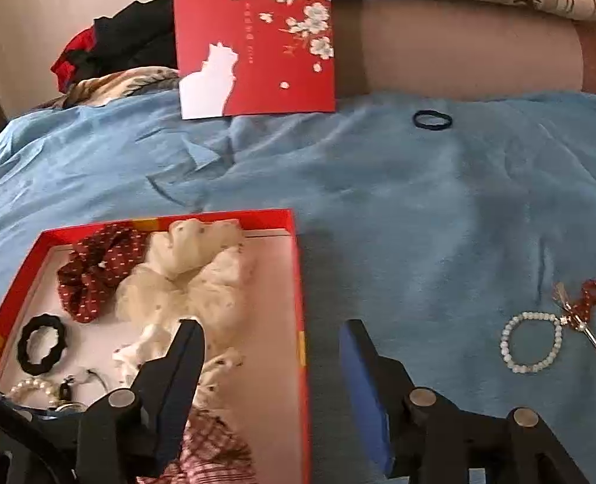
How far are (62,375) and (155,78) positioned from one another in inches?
21.75

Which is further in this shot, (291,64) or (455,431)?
(291,64)

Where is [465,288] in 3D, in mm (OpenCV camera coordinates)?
(136, 38, 265)

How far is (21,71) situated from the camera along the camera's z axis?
2.650 ft

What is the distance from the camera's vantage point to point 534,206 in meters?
0.33

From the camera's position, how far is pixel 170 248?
0.866ft

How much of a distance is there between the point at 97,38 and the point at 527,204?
0.90m

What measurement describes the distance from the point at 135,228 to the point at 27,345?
0.492 ft

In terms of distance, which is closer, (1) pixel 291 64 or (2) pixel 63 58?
(1) pixel 291 64

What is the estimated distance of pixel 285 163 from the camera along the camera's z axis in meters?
0.40

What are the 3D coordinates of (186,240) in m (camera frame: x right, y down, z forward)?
(-0.086, -0.001, 0.265)

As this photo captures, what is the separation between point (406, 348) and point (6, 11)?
4.358ft

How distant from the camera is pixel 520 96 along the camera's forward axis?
1.774 feet

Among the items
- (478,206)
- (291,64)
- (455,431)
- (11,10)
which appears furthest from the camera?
(11,10)

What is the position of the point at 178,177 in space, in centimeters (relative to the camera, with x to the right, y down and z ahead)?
(-13.9, -7.6, 39.8)

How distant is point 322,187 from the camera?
363 millimetres

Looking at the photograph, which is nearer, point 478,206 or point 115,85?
point 478,206

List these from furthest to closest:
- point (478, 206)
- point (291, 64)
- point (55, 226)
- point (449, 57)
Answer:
point (449, 57), point (291, 64), point (55, 226), point (478, 206)

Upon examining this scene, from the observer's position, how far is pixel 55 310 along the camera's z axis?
10.22 inches

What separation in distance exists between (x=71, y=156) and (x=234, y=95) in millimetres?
281

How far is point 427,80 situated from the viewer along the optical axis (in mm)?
553

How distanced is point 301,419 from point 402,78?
561 mm

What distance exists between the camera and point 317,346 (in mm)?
243
